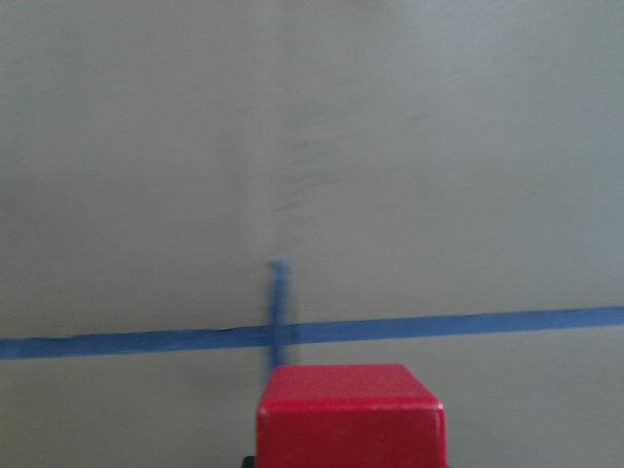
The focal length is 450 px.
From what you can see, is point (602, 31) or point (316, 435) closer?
point (316, 435)

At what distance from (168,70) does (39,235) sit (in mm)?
104

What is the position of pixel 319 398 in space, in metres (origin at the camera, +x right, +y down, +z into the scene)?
(0.002, 0.049, 0.137)

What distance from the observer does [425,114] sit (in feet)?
0.797

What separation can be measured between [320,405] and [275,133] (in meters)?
0.147

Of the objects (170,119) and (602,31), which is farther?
(602,31)

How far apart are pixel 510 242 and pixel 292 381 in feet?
0.475

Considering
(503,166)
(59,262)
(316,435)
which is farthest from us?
(503,166)

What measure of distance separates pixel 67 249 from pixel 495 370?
0.219m

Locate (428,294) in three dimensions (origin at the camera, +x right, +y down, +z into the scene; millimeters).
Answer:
(59, 29, 229)

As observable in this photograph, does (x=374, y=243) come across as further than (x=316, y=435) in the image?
Yes

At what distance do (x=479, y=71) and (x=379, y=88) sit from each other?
0.057 meters

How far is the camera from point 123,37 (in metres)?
0.236

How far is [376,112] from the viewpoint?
241 millimetres

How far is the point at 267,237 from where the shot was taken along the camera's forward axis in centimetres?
22.7

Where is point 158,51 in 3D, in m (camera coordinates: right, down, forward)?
(-0.080, -0.097, 0.237)

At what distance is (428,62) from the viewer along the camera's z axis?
247 millimetres

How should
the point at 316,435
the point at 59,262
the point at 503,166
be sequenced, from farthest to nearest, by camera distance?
the point at 503,166 > the point at 59,262 > the point at 316,435

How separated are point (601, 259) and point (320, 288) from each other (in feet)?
0.492

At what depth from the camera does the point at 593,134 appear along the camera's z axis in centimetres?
24.9

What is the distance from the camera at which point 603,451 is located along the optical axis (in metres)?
0.225

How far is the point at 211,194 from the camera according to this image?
0.228 metres

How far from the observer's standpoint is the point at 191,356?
21.6 centimetres
